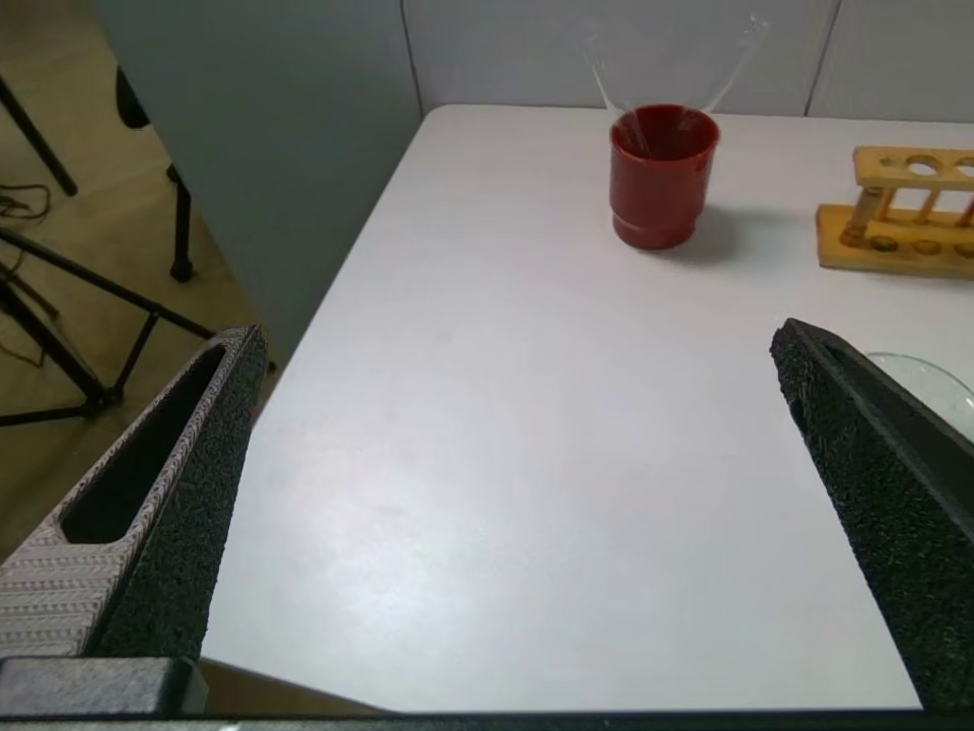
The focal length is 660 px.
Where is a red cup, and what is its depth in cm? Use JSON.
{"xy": [666, 133], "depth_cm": 53.6}
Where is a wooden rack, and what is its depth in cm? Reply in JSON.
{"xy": [963, 245], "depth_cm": 48.7}
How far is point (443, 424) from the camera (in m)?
0.47
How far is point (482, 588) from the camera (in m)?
0.39
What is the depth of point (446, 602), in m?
0.39
